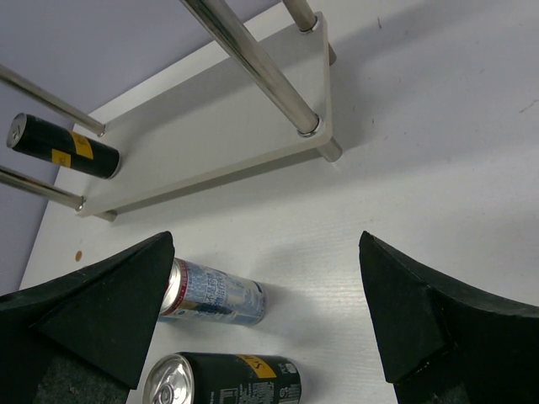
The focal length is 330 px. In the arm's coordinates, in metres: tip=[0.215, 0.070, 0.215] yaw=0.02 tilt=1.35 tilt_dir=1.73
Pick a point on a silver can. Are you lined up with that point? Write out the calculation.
Silver can: pixel (200, 292)
Where the gripper would land, going straight down: (396, 298)
Error right in the picture ≈ -0.145 m
Error up in the picture ≈ 0.004 m
Picture right, in the arm's axes = (cos(yaw), sin(yaw)) = (cos(0.02), sin(0.02)) = (1.000, 0.020)
Picture up, in the arm's axes = (-sin(yaw), cos(yaw)) = (-0.020, 1.000)
Move = error right · picture right + error up · picture up = -0.145 · (1.000, 0.020) + 0.004 · (-0.020, 1.000) = (-0.145, 0.001) m
New position = tip + move = (0.215, 0.070) + (-0.145, 0.001) = (0.070, 0.071) m
Distance to move = √((-0.145)² + 0.001²) = 0.145 m
Lined up (within 0.02 m)? 0.145 ≥ 0.02, so no
